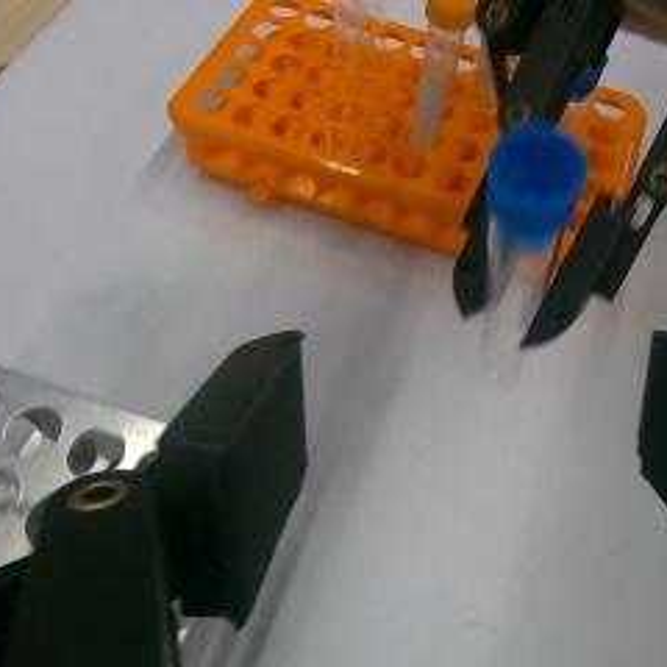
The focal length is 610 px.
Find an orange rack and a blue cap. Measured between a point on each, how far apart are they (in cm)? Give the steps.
Orange rack: at (290, 118), depth ≈ 31.8 cm
Blue cap: at (534, 159), depth ≈ 10.3 cm
Gap in the image plane ≈ 12.2 cm
Depth gap = 31.8 − 10.3 = 21.5 cm
Straight-line distance = √(gap in the image plane² + depth gap²) = √(12.2² + 21.5²) = 24.7 cm
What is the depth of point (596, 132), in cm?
33.8
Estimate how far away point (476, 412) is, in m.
0.299
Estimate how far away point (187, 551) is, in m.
0.072
